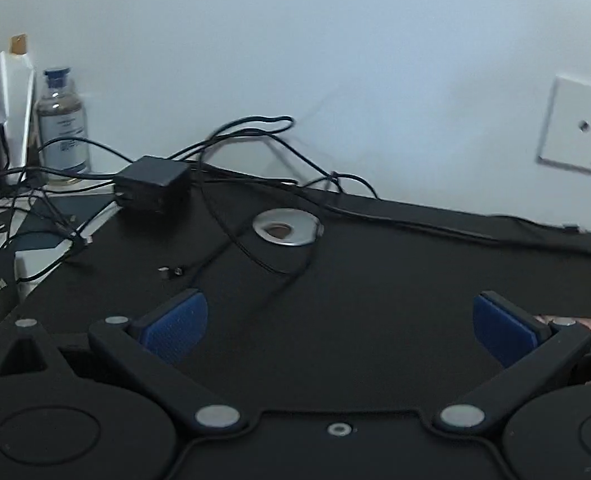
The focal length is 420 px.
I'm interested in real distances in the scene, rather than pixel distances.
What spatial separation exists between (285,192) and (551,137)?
0.936ft

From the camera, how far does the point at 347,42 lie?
0.375m

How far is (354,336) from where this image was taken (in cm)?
25.9

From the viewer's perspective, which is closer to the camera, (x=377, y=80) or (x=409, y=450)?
(x=409, y=450)

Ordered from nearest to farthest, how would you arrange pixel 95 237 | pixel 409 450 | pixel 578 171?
pixel 409 450, pixel 95 237, pixel 578 171

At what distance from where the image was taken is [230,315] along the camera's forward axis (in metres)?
0.269

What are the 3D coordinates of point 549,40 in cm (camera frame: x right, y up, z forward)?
(24.9, 19.4, 32.1)

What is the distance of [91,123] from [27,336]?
1.587ft

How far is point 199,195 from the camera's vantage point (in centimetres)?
40.4

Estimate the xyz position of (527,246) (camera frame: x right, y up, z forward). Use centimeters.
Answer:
(22.1, -1.0, 35.7)

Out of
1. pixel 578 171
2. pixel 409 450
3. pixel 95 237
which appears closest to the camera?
pixel 409 450

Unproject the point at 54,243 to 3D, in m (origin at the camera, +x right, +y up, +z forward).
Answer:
(-0.236, -0.010, 0.360)

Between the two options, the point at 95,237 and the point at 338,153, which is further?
the point at 338,153

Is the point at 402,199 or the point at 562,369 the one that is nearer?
the point at 562,369

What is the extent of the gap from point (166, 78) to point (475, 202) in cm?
37.3

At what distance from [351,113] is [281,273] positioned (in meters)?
0.197

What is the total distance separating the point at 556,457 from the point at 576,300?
12.25 inches

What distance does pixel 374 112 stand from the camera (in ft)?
1.322

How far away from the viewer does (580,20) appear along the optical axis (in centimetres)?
30.0

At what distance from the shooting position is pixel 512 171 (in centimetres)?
39.6

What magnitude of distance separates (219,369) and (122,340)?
150 mm

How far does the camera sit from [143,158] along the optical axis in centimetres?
39.1

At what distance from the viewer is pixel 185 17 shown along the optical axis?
39.6cm
